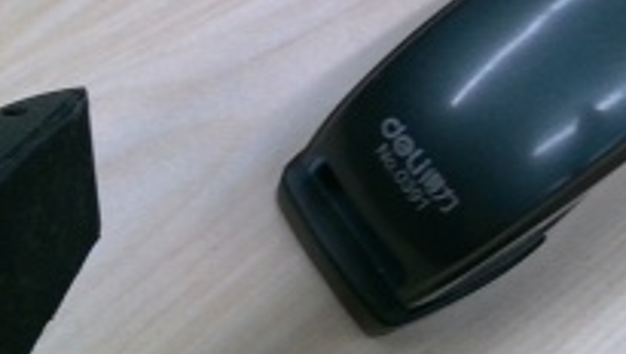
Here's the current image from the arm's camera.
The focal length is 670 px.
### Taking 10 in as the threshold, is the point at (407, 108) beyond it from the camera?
No

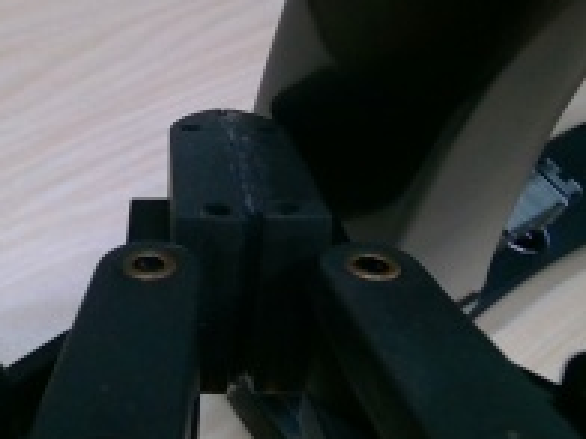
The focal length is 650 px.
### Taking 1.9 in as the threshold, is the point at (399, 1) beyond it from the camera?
Yes

